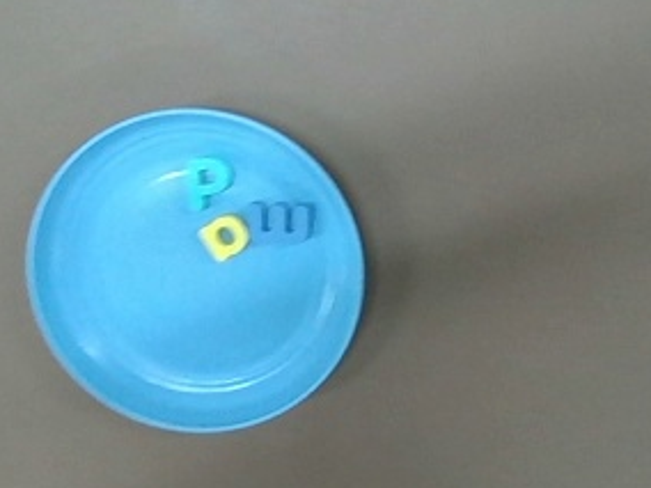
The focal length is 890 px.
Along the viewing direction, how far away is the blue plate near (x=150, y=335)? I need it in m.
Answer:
That's 0.546 metres.
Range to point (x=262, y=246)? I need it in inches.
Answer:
Around 20.9 inches.
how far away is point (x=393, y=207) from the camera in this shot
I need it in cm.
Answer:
That's 53.0 centimetres.
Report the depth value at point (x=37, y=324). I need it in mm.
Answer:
Roughly 554 millimetres from the viewpoint.
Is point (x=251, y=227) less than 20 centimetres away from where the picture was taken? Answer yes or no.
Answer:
No.
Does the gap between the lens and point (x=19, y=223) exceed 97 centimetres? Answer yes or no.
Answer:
No.
